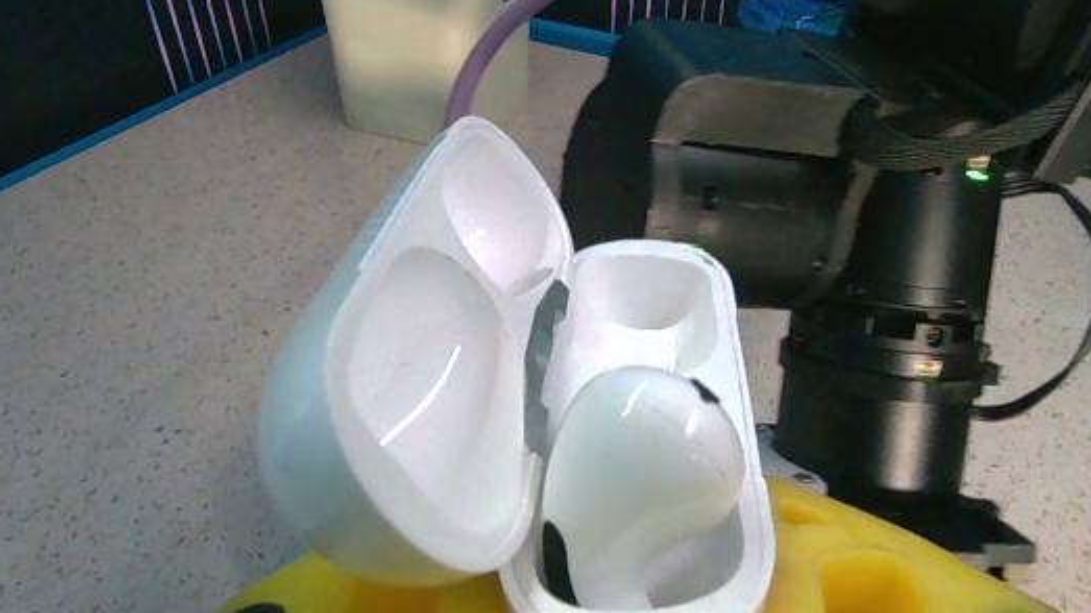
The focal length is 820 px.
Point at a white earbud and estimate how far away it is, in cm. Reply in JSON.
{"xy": [643, 474], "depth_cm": 6.0}
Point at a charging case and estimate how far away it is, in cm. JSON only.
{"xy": [426, 376], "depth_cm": 6.1}
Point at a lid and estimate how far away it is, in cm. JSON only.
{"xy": [468, 251], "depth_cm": 7.9}
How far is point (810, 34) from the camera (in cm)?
22.3
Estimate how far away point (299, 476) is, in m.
0.049
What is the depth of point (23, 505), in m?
0.336
